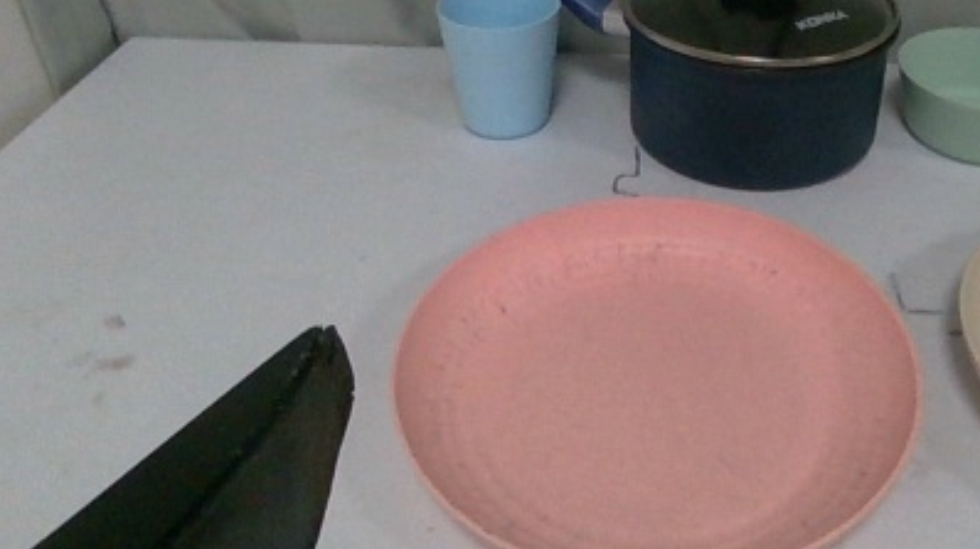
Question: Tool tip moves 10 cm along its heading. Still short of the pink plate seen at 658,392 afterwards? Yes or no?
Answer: yes

